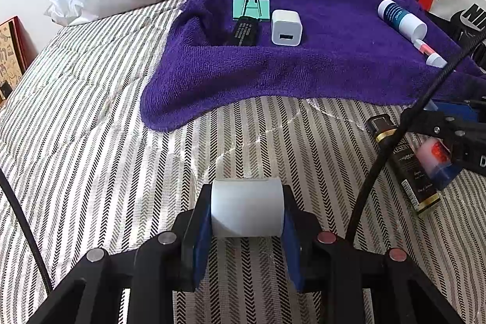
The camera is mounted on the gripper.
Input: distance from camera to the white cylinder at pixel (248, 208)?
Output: Around 9.8 cm.
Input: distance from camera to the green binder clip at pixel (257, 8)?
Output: Around 24.5 cm.
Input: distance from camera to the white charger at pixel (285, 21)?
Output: Around 19.9 cm.
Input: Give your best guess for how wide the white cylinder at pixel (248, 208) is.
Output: Around 3.1 cm.
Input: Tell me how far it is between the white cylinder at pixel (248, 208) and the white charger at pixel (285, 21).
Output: Around 17.0 cm.
